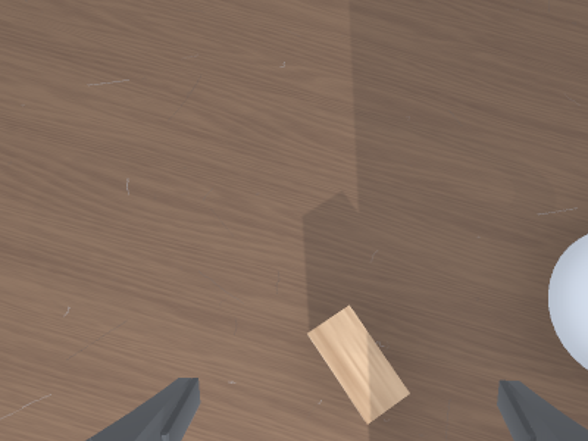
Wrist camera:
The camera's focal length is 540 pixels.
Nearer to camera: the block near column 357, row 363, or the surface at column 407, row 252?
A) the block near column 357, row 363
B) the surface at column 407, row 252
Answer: A
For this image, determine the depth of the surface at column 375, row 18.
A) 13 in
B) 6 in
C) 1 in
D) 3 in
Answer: A
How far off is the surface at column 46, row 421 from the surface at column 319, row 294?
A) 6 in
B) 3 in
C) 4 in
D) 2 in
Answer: A
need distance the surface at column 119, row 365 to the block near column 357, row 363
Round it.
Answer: 5 in
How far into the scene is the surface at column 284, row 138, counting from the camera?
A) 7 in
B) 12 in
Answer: B
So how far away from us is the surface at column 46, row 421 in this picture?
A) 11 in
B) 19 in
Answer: A
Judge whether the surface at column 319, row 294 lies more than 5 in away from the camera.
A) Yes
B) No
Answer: A
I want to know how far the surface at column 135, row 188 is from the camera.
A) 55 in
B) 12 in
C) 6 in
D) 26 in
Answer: B
